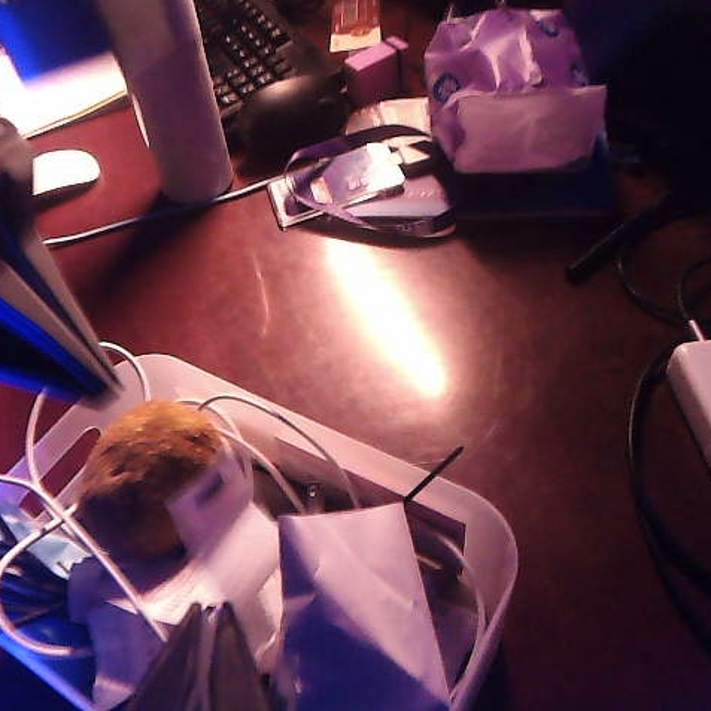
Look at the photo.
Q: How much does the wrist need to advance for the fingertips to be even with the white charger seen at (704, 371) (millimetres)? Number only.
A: 250
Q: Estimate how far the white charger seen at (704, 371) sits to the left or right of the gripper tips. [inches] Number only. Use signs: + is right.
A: +9.3
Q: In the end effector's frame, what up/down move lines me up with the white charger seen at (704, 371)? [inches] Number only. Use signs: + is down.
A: +4.7
